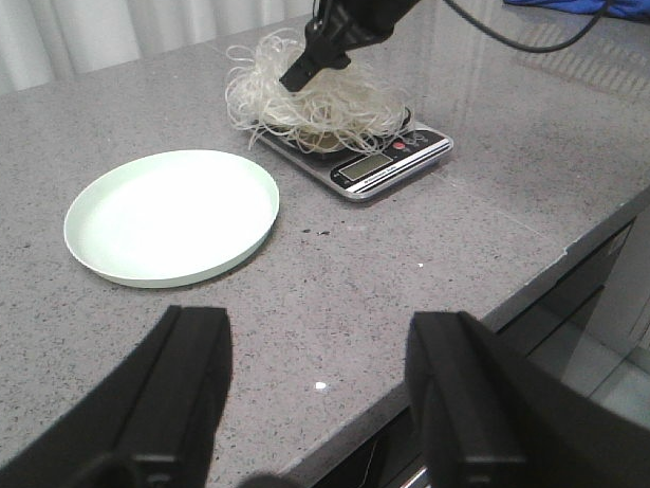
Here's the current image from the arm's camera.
<question>Point to a scale, then give the depth in cm.</question>
<answer>(391, 161), 50.6cm</answer>
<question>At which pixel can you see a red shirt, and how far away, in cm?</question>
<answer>Red shirt not visible</answer>
<question>Compute the depth of the spot at pixel (296, 391) in camera coordinates. Answer in cm.</question>
<answer>34.1cm</answer>
